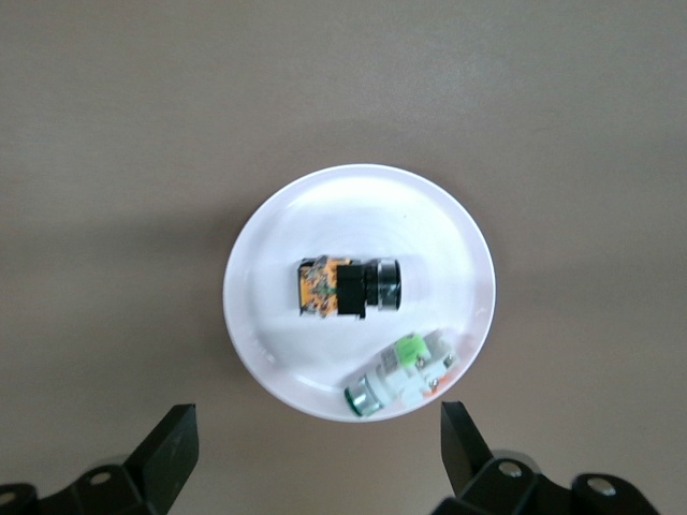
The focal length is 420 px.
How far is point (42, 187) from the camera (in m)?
0.276
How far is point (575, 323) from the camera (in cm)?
31.2
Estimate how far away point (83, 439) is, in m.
0.323
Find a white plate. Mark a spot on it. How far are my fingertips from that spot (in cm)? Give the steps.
Where the fingertips would meet: at (318, 410), depth ≈ 16.4 cm
White plate: at (361, 211), depth ≈ 28.5 cm
Ahead = object depth − fingertip depth = 28.5 − 16.4 = 12.1 cm
Right of the fingertips ≈ 2.1 cm
Down from the fingertips ≈ -9.2 cm
Straight-line distance = √(ahead² + right² + down²) = √(12.1² + 2.1² + (-9.2)²) = 15.3 cm
